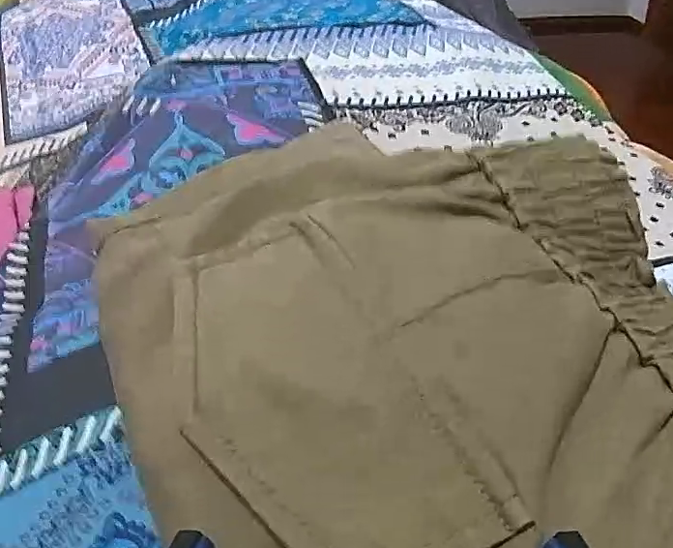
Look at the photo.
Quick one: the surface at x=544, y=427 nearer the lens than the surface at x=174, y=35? Yes
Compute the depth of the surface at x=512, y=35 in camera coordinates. Approximately 155.5 cm.
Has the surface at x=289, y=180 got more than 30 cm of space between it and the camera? No
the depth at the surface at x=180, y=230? Estimated at 20.1 cm.
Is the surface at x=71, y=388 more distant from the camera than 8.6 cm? Yes
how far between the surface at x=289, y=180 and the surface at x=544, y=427 12.4 cm
